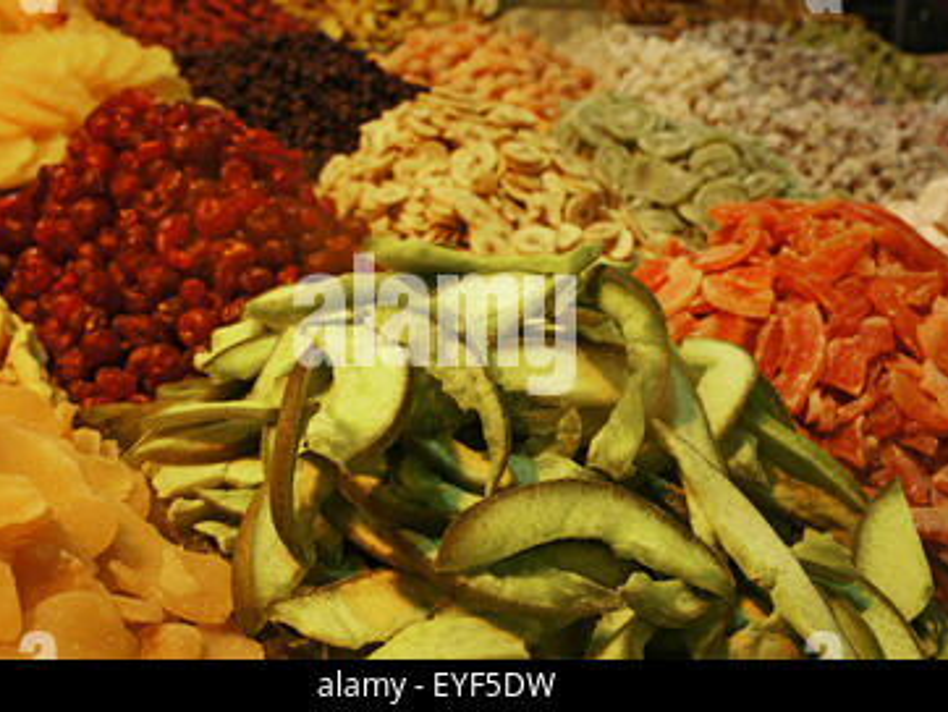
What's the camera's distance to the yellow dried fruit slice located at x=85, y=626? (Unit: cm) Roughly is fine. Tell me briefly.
Somewhere near 57cm.

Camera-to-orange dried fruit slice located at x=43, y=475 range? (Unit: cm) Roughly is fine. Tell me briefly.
Roughly 65cm.

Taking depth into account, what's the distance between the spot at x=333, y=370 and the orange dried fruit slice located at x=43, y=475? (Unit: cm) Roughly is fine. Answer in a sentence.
That's roughly 14cm.

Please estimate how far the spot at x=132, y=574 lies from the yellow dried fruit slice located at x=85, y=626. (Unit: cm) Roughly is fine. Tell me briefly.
Roughly 6cm.

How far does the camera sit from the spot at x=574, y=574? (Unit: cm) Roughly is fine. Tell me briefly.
61cm from the camera.

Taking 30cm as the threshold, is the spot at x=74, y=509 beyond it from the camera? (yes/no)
Yes.

